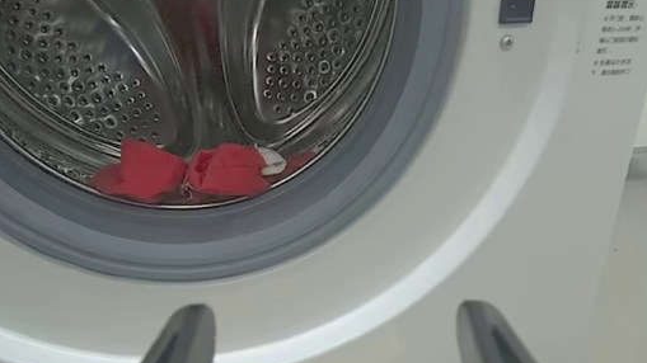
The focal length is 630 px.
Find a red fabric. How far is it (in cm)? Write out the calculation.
Location: (225, 169)
Edge pixels: (188, 170), (261, 170)
Apparent span = 261 - 188 = 73 px
Actual span ≈ 4.9 cm
Distance = focal length × actual span / apparent span = 630 × 4.9 / 73 = 42.3 cm
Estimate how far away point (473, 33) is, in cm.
34.8
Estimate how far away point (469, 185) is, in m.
0.39
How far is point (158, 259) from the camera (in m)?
0.38
